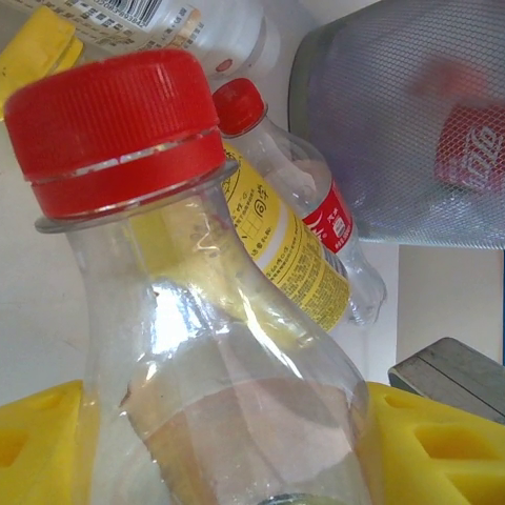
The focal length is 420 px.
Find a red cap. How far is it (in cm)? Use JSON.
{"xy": [74, 121], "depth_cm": 6.2}
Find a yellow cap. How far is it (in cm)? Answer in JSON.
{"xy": [45, 47], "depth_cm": 13.6}
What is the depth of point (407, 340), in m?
0.655
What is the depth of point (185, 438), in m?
0.066
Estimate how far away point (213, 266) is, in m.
0.072
